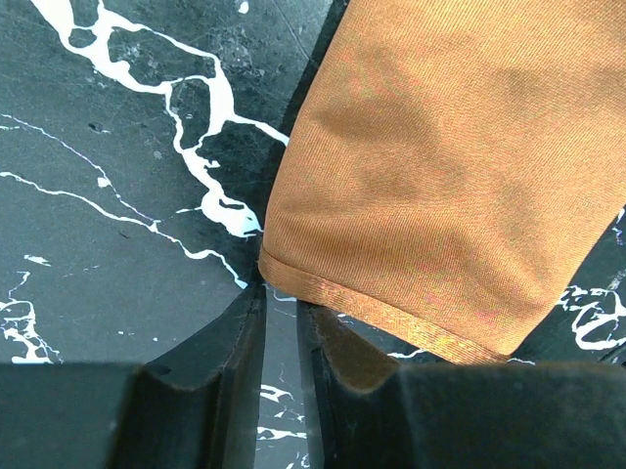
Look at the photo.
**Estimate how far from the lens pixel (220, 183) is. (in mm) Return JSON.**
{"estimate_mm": 124}

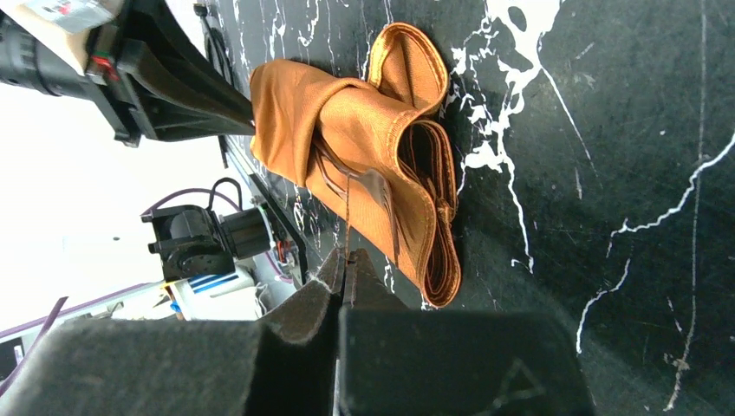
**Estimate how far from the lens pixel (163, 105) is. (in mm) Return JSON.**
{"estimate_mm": 278}

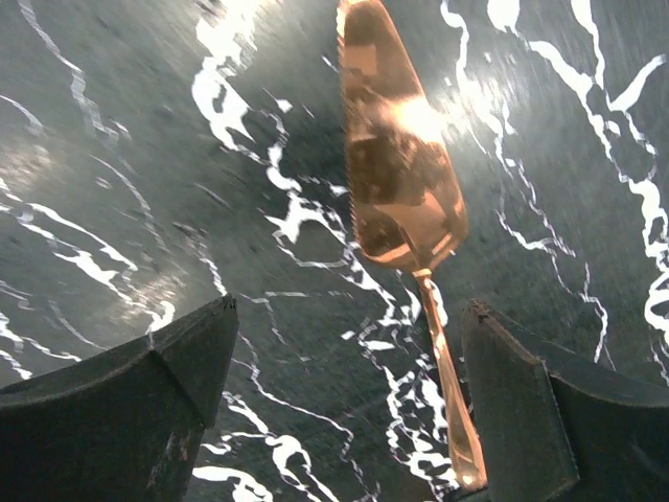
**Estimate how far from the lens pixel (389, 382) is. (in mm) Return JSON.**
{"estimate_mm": 234}

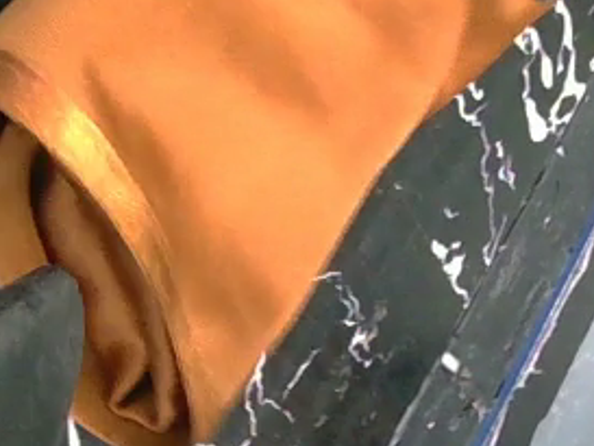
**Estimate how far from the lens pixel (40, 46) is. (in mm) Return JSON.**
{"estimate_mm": 147}

